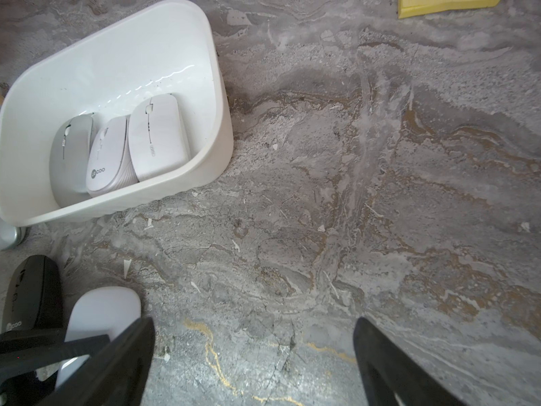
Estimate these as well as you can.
> For this image, determine the depth of the white storage box at pixel [99, 70]. Use mm. A rough figure will do. Leave out the unit.
241
> depth of the white mouse at pixel [103, 308]
Use mm. A rough figure will do. Leave out the unit.
209
> State how much farther from the camera the surface at [349, 38] is than the surface at [301, 270]. Use mm. A rough figure will do. Leave out the unit.
32
